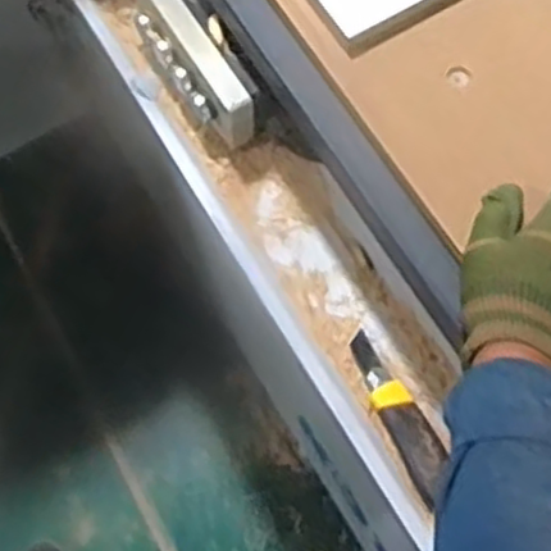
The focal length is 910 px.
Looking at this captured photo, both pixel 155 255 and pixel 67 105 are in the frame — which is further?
pixel 155 255

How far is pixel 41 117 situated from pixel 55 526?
73.8 cm

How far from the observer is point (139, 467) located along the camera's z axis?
1.516 m

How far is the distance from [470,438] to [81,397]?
1.141m

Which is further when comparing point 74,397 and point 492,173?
point 74,397

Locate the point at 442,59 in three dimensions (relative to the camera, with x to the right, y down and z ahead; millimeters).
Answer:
(127, -164, 691)

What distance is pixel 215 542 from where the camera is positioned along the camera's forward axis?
1483 mm

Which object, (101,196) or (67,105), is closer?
(67,105)

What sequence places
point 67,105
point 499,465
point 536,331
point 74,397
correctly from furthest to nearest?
point 74,397
point 67,105
point 536,331
point 499,465

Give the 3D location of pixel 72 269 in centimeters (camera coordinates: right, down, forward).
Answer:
(-36.8, -1.0, 163.3)

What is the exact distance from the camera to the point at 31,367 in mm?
1593

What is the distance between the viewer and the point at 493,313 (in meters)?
0.575

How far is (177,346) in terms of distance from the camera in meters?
1.566

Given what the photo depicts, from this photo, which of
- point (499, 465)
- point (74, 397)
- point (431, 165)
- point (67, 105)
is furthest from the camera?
point (74, 397)

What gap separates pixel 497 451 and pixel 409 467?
233 millimetres

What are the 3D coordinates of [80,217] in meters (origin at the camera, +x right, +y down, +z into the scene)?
(-0.359, -0.107, 1.650)

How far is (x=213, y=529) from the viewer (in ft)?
4.894

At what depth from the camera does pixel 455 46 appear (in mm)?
693

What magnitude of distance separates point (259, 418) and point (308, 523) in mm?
184

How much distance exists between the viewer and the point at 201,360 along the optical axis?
1555 mm

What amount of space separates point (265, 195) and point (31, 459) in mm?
910

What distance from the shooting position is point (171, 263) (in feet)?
5.247

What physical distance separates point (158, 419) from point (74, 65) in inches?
28.36
